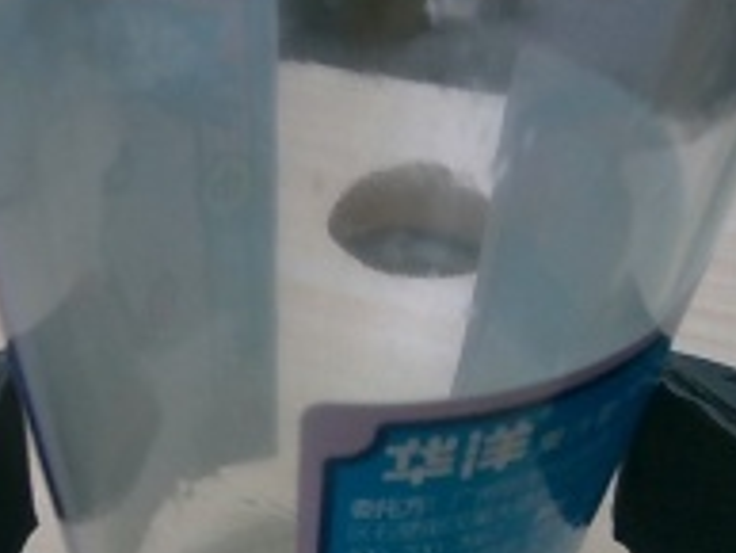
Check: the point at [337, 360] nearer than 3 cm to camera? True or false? false
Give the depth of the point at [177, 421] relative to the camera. about 6.5 cm
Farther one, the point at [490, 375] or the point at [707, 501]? the point at [707, 501]
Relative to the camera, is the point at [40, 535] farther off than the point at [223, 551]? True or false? true
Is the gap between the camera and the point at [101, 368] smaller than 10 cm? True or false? true
